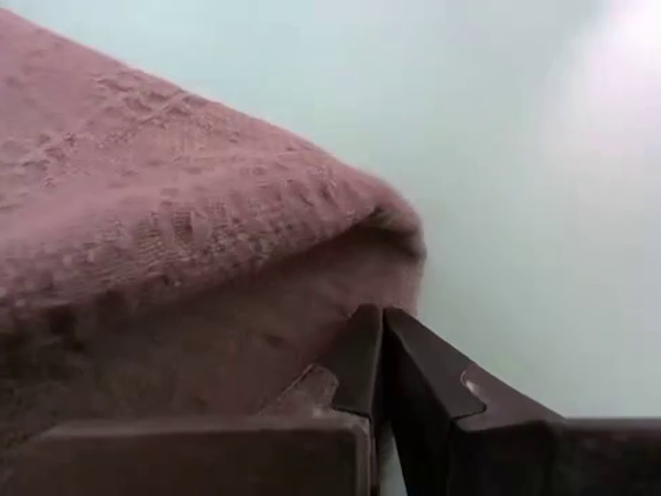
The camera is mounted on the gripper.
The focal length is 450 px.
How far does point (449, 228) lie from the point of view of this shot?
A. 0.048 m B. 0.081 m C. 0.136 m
C
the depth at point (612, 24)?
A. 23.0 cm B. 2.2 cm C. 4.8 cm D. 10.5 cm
A
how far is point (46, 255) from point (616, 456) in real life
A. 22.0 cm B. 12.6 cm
B
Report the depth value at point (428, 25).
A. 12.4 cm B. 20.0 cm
B
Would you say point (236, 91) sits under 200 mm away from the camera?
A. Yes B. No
A
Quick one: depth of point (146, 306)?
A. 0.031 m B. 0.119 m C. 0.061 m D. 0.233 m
B
